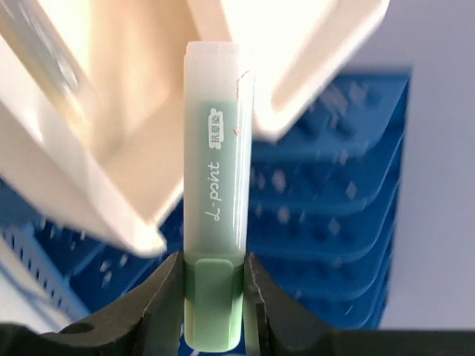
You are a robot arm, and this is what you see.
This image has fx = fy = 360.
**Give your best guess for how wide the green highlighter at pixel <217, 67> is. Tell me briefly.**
To grasp the green highlighter at pixel <217, 67>, the gripper must open about 2.2 cm.

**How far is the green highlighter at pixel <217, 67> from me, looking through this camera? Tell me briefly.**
The z-distance from the camera to the green highlighter at pixel <217, 67> is 11.3 cm.

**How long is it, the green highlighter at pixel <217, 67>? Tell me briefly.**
The real-world length of the green highlighter at pixel <217, 67> comes to approximately 10.8 cm.

